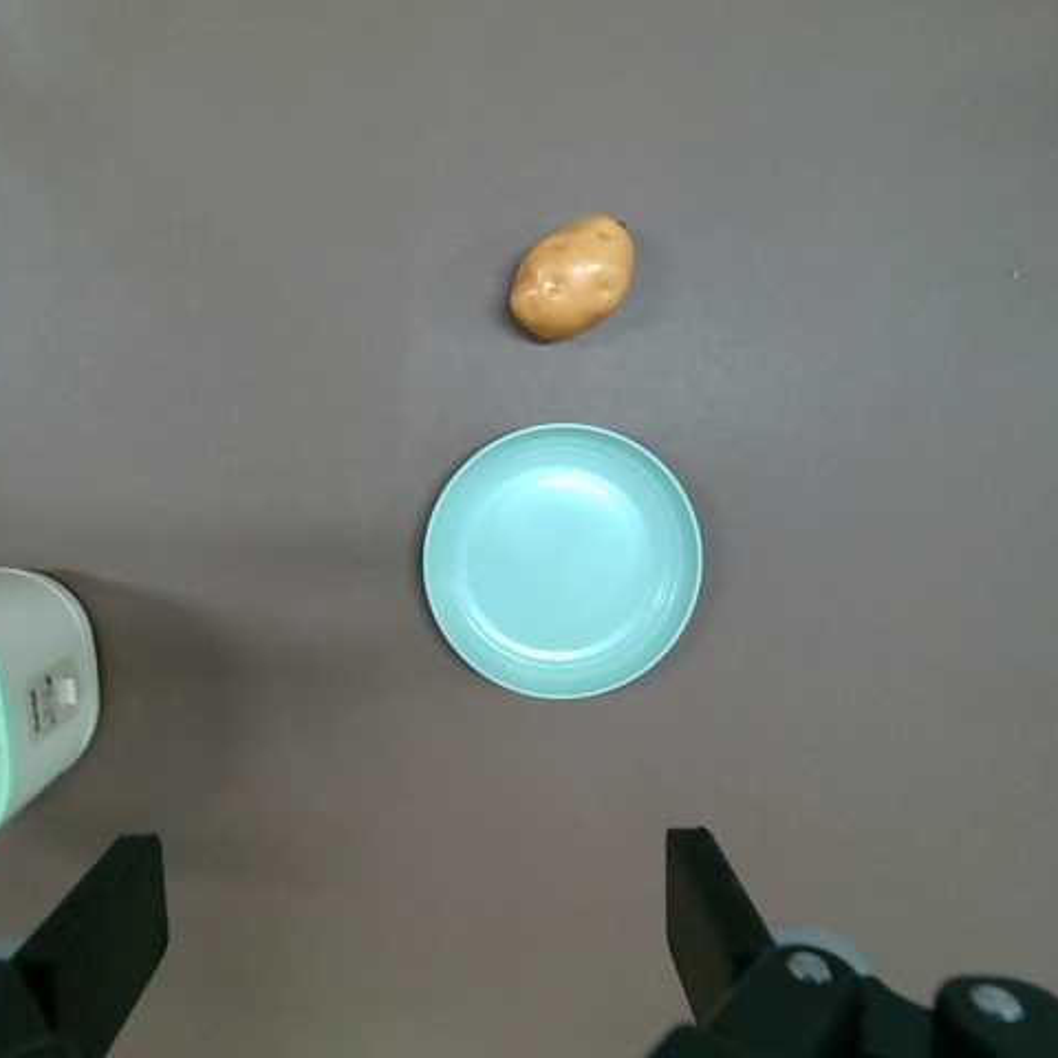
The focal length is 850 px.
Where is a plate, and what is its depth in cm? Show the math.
Position in the image: (563, 545)
Endpoints: (424, 560), (702, 560)
Size in pixels = 702 - 424 = 278 px
Real size ~ 19.8 cm
Depth = focal length * real size / size in pixels = 850 * 19.8 / 278 = 60.5 cm
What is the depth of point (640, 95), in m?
0.598
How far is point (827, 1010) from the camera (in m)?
0.087
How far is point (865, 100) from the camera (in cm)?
59.8
